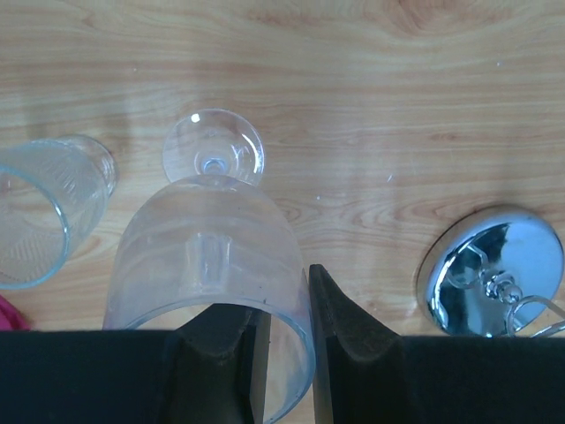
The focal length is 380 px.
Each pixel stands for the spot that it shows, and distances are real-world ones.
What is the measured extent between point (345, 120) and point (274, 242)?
0.671ft

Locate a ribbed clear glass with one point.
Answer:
(7, 221)

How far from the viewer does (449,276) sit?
0.349 meters

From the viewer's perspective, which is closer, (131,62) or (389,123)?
(131,62)

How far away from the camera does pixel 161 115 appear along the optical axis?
287 millimetres

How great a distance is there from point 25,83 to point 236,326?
27.8cm

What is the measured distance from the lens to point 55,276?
12.69 inches

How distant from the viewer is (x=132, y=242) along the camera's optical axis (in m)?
0.125

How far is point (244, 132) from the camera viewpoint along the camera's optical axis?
29.8 cm

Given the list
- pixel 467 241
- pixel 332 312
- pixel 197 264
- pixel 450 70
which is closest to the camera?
pixel 332 312

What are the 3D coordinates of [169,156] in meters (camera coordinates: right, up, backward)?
(-0.087, 0.043, -0.297)

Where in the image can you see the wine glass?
(206,238)

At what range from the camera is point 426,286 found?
1.176 feet

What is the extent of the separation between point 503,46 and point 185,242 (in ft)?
1.017

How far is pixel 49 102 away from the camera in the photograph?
0.274m

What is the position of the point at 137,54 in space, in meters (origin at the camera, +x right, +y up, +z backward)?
(-0.102, 0.111, -0.270)

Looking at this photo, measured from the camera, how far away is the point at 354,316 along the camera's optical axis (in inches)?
3.35

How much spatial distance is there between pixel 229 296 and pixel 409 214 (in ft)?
0.913

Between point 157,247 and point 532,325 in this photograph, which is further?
point 532,325
